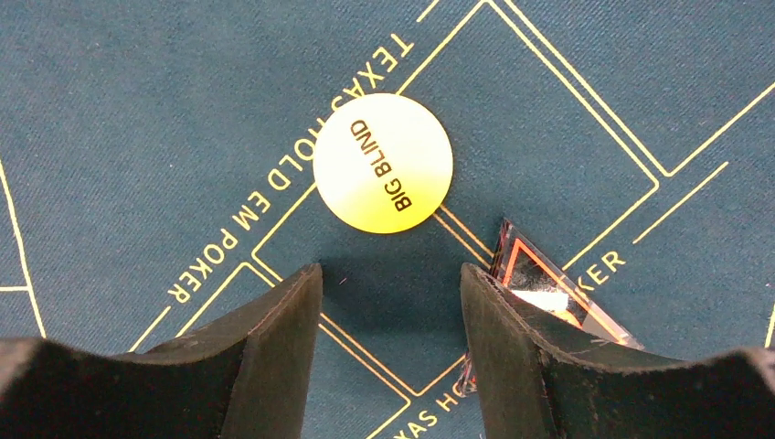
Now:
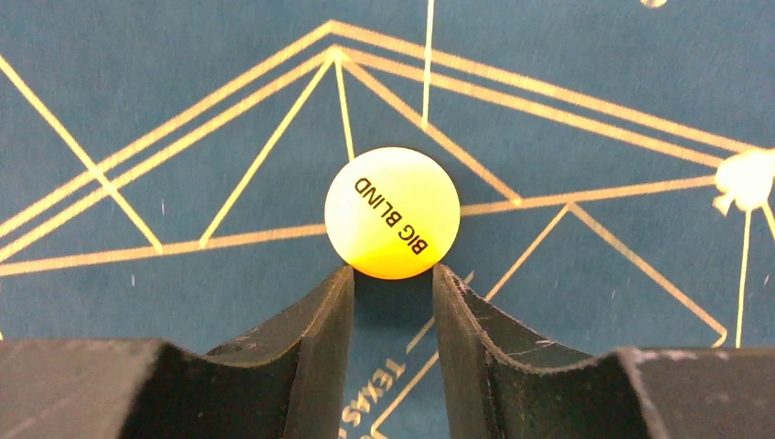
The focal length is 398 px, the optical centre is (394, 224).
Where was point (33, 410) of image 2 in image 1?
on the gripper
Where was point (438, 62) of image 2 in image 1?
out of view
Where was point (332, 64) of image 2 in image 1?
out of view
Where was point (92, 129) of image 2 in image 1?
out of view
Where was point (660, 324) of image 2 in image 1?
[737, 18]
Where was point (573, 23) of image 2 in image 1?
out of view
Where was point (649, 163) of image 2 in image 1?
out of view
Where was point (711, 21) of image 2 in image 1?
out of view
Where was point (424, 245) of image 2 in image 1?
moved
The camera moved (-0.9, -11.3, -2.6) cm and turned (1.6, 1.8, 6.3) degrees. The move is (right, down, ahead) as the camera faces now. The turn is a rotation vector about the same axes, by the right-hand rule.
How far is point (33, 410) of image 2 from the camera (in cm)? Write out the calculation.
Match in image 1: it moves with the camera, so can't triangulate
Depth ≈ 3.0 cm
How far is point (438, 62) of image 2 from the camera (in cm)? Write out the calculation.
Match in image 1: out of view, so can't triangulate
Depth ≈ 13.5 cm
